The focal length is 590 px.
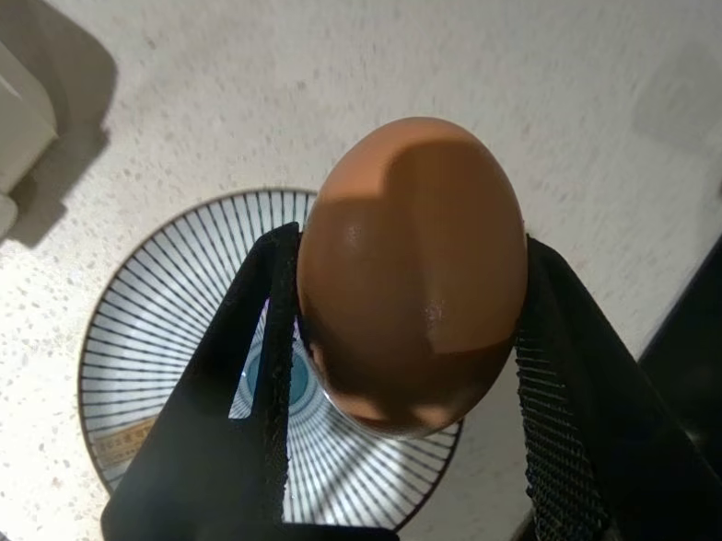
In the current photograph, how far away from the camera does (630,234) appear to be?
1.014 ft

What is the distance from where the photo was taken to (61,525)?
26.5 cm

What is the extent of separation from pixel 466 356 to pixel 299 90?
244 mm

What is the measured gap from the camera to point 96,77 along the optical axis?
0.312 meters

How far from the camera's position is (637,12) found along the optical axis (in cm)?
33.9

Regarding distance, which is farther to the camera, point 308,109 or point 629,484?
point 308,109

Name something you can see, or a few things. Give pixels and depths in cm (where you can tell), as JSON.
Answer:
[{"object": "smooth brown egg", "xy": [411, 270]}, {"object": "blue-striped plate", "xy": [170, 316], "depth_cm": 27.4}]

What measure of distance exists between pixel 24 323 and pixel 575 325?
10.74 inches

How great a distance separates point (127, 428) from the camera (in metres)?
0.264

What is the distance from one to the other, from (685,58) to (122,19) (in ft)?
1.020

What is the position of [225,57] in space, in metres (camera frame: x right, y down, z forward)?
(-0.073, -0.114, 0.318)

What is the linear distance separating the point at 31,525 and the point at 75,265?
0.402 feet

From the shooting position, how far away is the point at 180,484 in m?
0.071

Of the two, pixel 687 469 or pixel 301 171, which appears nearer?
pixel 687 469

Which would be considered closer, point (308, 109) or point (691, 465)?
point (691, 465)

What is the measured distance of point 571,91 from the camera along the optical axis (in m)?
0.323

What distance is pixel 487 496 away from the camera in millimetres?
276

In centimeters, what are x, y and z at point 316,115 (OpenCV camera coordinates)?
(-2.4, -8.2, 31.5)
